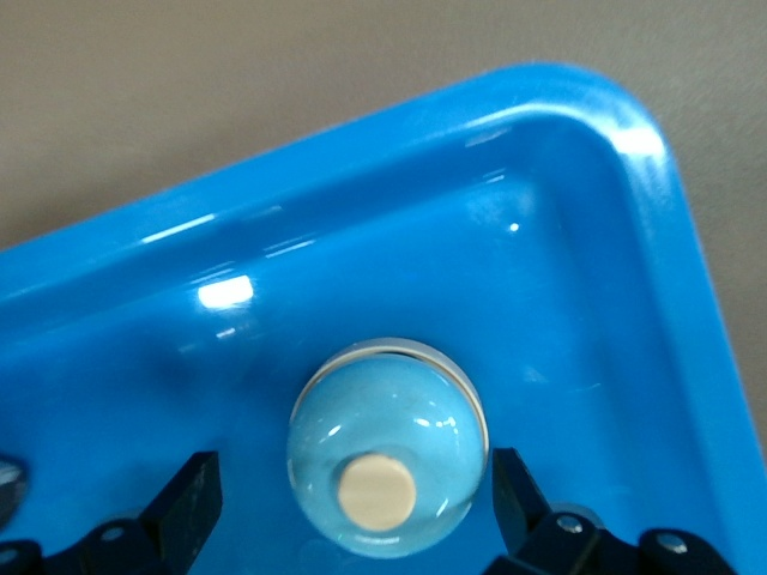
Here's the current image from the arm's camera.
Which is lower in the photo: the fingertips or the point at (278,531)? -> the point at (278,531)
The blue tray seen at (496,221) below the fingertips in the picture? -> no
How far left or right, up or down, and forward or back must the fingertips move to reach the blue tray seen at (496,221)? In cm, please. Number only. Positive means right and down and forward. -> [+4.7, -8.3, -0.3]
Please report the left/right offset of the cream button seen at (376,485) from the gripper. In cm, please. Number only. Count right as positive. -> +0.8
